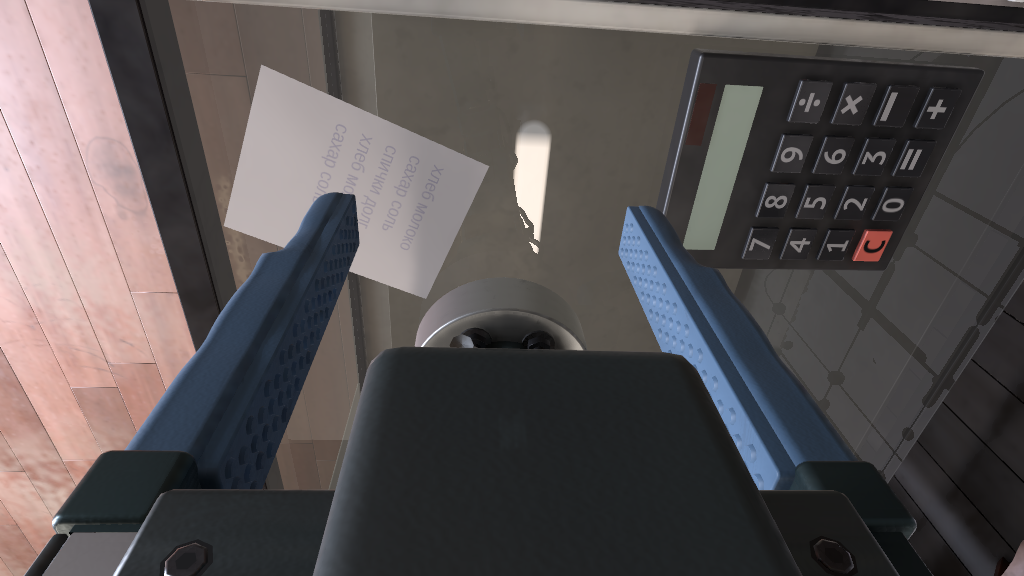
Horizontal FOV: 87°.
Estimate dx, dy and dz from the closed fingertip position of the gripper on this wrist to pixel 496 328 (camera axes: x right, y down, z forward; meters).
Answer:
(-0.006, 0.050, 0.244)

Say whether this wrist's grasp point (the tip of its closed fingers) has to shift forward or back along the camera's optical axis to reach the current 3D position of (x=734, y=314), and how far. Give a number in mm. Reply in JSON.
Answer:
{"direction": "back", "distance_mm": 51}

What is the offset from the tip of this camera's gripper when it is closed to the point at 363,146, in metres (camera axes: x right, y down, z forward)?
(-0.097, -0.079, 0.211)

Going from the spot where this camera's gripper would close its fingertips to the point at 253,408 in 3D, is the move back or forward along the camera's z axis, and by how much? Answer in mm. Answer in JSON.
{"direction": "back", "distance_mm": 80}

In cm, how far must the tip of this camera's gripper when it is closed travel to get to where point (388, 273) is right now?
28.2

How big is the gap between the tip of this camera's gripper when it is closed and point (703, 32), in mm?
269

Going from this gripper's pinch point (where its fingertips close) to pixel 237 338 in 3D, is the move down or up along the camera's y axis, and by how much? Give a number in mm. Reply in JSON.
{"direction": "down", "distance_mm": 29}

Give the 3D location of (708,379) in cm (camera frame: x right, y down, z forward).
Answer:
(3.9, 1.8, 10.7)

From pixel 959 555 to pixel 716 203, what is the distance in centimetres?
129.4

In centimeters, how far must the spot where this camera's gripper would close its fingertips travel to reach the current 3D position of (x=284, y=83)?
26.0

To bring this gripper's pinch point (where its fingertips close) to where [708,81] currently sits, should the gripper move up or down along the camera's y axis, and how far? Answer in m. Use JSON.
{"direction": "up", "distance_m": 0.113}

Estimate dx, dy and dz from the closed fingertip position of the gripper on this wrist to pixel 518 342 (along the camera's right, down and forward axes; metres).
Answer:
(0.011, 0.062, 0.253)

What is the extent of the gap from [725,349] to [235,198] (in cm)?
38.3

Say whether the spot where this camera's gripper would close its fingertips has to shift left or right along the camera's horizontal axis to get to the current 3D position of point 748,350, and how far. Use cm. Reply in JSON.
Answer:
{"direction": "right", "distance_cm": 5.2}

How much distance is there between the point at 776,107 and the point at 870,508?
34.7 centimetres

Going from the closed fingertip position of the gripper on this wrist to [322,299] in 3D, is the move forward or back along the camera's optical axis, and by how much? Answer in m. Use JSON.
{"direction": "back", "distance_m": 0.043}

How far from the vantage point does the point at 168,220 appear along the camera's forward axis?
15.73 inches

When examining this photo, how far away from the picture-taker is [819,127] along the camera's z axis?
0.372m

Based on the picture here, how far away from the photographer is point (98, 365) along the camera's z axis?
5.402 ft

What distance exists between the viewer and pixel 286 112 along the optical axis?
0.363m
